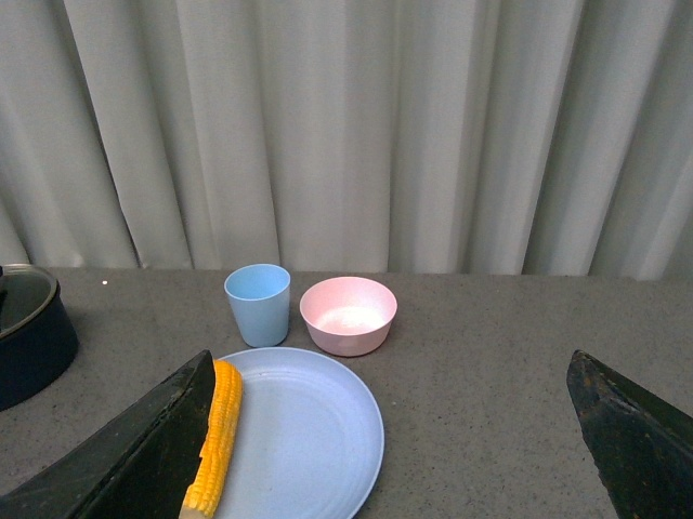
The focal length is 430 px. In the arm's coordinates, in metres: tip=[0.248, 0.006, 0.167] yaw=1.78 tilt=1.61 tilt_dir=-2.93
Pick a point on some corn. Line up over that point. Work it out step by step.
Corn: pixel (203, 494)
Where the gripper would land: below the picture
Gap right in the picture ≈ -0.128 m
Gap up in the picture ≈ 0.131 m
Picture right, in the arm's axes = (cos(yaw), sin(yaw)) = (cos(1.78), sin(1.78)) = (-0.208, 0.978)
Picture up, in the arm's axes = (-sin(yaw), cos(yaw)) = (-0.978, -0.208)
Move = gap right * picture right + gap up * picture up = -0.128 * (-0.208, 0.978) + 0.131 * (-0.978, -0.208) = (-0.101, -0.152) m
Goal = tip + move = (0.248, 0.006) + (-0.101, -0.152) = (0.147, -0.146) m
Distance to move = sqrt((-0.101)^2 + (-0.152)^2) = 0.182 m
Already lined up (within 0.02 m)? 0.182 >= 0.02, so no
